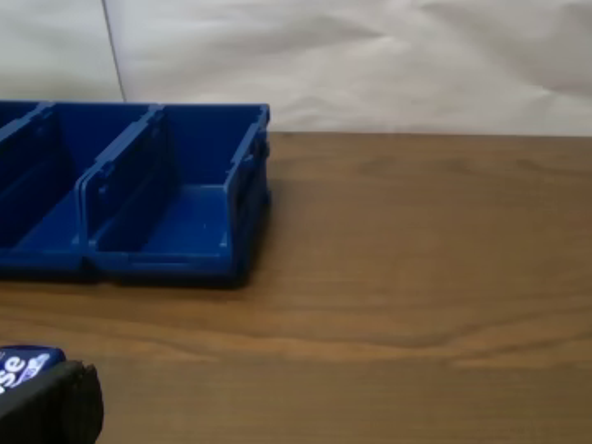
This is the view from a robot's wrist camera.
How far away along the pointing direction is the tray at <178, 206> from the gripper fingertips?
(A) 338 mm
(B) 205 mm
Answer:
(A) 338 mm
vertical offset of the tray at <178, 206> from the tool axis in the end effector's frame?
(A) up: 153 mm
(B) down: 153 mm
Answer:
(B) down: 153 mm
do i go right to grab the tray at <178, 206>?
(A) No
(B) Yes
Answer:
(A) No
